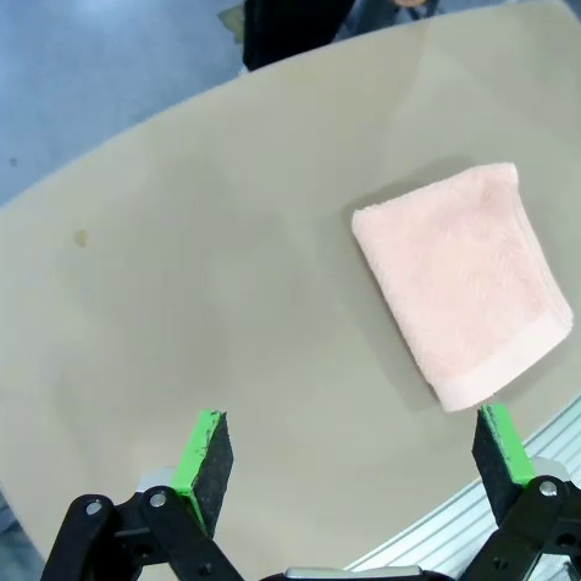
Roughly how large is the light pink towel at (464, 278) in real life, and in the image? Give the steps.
Physical size ≈ 23.9 cm
Opposite edges: (428, 185), (506, 383)
Size in the image = √((506 − 428)² + (383 − 185)²) = 213 px
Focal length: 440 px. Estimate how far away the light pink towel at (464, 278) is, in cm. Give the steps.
Distance from the camera = focal length × physical size ÷ size in the image = 440 × 23.9 ÷ 213 = 49.4 cm
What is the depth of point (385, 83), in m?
0.558
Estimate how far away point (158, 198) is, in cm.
47.2
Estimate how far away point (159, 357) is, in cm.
45.2
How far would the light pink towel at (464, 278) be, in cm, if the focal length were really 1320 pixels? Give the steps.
Distance from the camera = focal length × physical size ÷ size in the image = 1320 × 23.9 ÷ 213 = 148.1 cm
